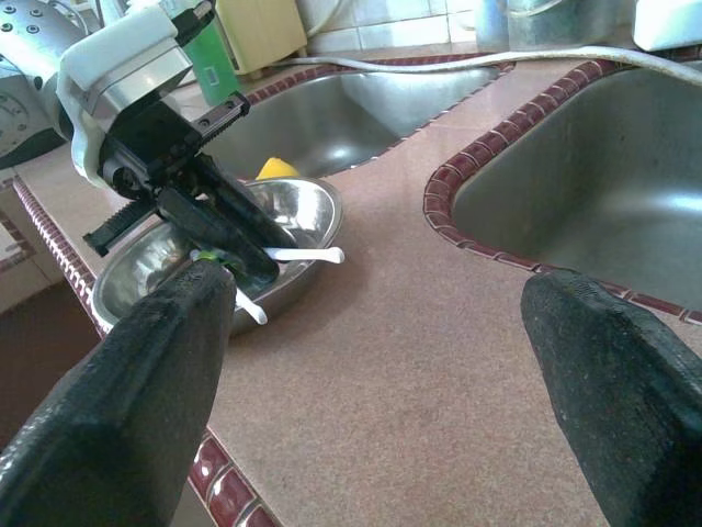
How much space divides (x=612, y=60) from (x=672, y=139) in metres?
0.094

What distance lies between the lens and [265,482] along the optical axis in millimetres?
163

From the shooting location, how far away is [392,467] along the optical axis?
15.3 centimetres

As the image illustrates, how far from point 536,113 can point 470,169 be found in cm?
9.7

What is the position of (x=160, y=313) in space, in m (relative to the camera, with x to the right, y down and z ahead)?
(-0.031, 0.009, 0.071)

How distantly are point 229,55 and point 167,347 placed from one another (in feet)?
2.529

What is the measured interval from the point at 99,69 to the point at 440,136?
26.6 centimetres

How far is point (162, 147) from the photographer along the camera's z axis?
22.4 centimetres

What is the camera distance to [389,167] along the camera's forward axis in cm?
35.0

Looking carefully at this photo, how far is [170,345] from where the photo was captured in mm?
67

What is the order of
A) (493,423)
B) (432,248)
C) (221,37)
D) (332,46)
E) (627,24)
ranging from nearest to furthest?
1. (493,423)
2. (432,248)
3. (627,24)
4. (221,37)
5. (332,46)

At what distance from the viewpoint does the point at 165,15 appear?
0.173 metres

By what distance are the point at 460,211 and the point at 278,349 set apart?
0.542 feet

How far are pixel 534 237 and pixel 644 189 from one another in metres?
0.149

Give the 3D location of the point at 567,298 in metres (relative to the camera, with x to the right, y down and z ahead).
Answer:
(0.040, 0.008, 0.082)

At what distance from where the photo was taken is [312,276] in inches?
9.61

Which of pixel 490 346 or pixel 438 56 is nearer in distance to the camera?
pixel 490 346

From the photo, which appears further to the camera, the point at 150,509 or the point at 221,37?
the point at 221,37

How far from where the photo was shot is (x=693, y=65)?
1.230ft

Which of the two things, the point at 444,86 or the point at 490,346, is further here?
the point at 444,86

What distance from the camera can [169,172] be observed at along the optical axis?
0.227 meters

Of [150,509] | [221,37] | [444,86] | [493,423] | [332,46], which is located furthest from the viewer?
[332,46]

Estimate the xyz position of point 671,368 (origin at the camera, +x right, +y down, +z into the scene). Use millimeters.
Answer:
(44, 15, 60)
